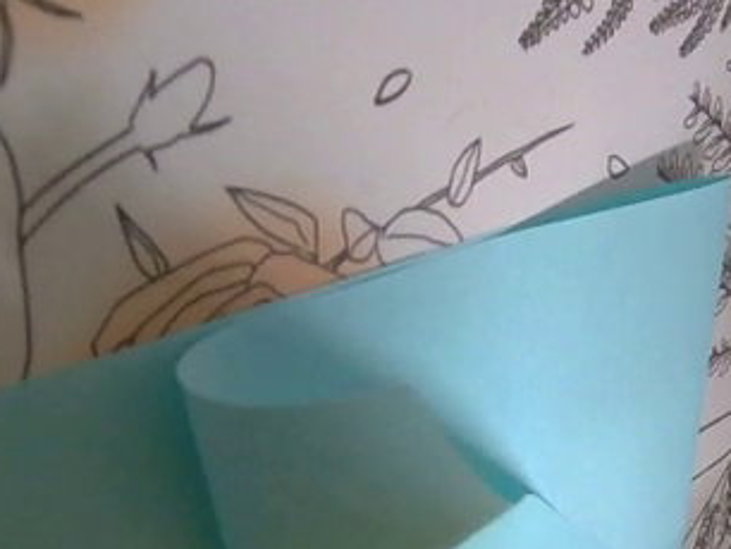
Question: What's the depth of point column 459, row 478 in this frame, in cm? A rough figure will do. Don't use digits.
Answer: nine centimetres

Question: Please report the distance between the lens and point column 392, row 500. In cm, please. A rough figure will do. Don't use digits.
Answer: nine centimetres

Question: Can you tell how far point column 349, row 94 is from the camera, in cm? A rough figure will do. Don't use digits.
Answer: seven centimetres

